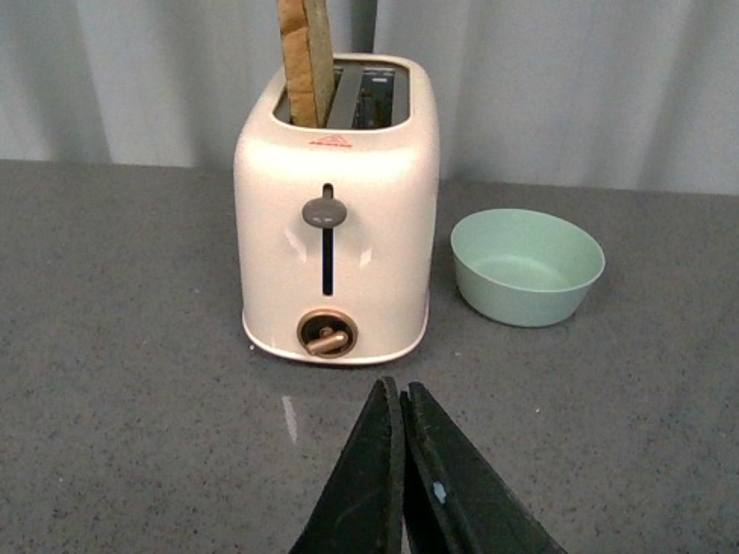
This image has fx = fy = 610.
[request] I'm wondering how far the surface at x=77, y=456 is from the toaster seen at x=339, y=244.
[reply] about 7.9 in
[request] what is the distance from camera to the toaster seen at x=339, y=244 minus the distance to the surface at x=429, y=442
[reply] about 10.6 in
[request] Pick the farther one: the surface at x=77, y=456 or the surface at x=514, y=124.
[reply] the surface at x=514, y=124
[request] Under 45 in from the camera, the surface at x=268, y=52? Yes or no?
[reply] yes
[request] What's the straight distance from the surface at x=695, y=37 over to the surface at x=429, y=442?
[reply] about 25.5 in
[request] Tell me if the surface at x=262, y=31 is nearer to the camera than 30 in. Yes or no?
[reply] yes
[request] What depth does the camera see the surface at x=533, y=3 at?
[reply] about 22.7 in
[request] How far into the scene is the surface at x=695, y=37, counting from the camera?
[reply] about 23.4 in
